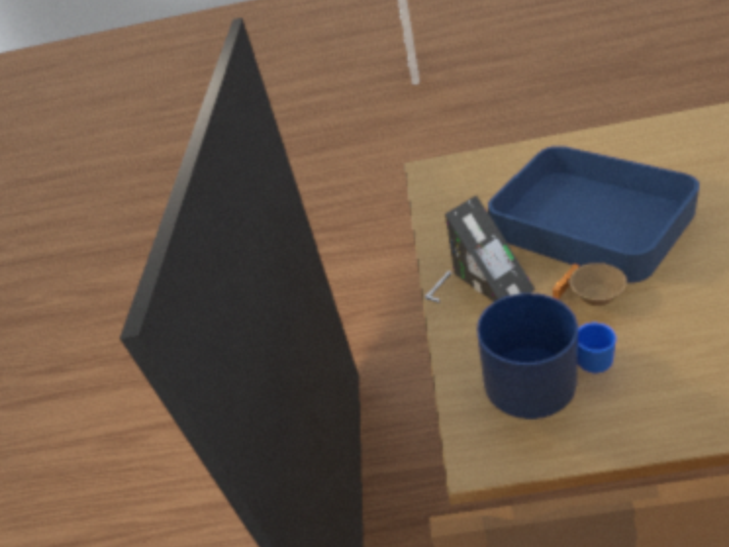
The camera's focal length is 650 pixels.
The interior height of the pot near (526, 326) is 12 centimeters.
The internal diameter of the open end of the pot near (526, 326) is 13 centimeters.
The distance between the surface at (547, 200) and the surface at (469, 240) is 28 centimeters.
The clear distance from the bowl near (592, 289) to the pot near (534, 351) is 10 centimeters.
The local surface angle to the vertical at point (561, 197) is 90°.
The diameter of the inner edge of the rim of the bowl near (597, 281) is 8 centimeters.
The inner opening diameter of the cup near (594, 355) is 5 centimeters.
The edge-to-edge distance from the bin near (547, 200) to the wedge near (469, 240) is 5 centimeters.
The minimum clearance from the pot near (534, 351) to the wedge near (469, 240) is 9 centimeters.
